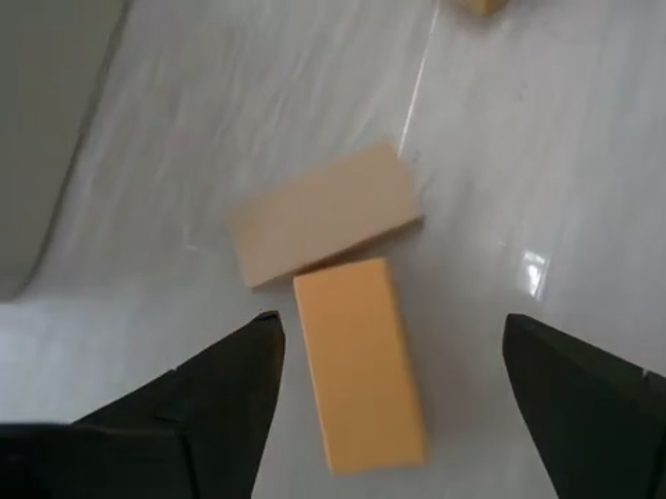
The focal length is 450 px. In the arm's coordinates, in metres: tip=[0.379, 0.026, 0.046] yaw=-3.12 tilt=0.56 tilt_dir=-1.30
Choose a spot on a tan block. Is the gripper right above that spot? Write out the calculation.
Tan block: pixel (325, 216)
Going straight down, the gripper lands at: (403, 334)
Error right in the image ~ -0.023 m
Error up in the image ~ 0.038 m
Image right, in the arm's axes = (cos(yaw), sin(yaw)) = (cos(-3.12), sin(-3.12)) = (-1.000, -0.022)
Image up, in the arm's axes = (-sin(yaw), cos(yaw)) = (0.022, -1.000)
Move = error right * image right + error up * image up = -0.023 * (-1.000, -0.022) + 0.038 * (0.022, -1.000) = (0.024, -0.037) m
New position = tip + move = (0.379, 0.026) + (0.024, -0.037) = (0.403, -0.011) m
Length of the move = sqrt(0.024**2 + (-0.037)**2) = 0.044 m
Lined up (within 0.02 m)? 0.044 >= 0.02, so no
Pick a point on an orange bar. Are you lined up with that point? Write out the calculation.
Orange bar: pixel (358, 368)
Going straight down, the gripper lands at: (403, 334)
Error right in the image ~ -0.013 m
Error up in the image ~ -0.010 m
Image right, in the arm's axes = (cos(yaw), sin(yaw)) = (cos(-3.12), sin(-3.12)) = (-1.000, -0.022)
Image up, in the arm's axes = (-sin(yaw), cos(yaw)) = (0.022, -1.000)
Move = error right * image right + error up * image up = -0.013 * (-1.000, -0.022) + (-0.010) * (0.022, -1.000) = (0.013, 0.010) m
New position = tip + move = (0.379, 0.026) + (0.013, 0.010) = (0.392, 0.036) m
Length of the move = sqrt(0.013**2 + 0.010**2) = 0.016 m
Lined up (within 0.02 m)? 0.016 < 0.02, so yes
